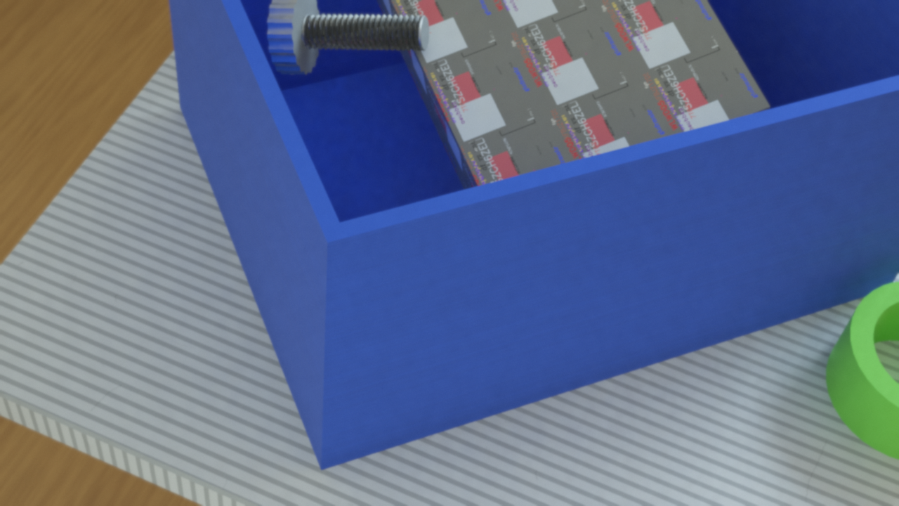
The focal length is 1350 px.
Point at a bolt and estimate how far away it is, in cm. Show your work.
Position in the image: (315, 32)
Edges: (267, 37), (428, 37)
Size in the image = 428 - 267 = 161 px
True size: about 8.8 cm
Depth = focal length * true size / size in the image = 1350 * 8.8 / 161 = 73.8 cm
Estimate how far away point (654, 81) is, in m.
0.729
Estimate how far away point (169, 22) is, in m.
1.967
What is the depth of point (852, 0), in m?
0.844
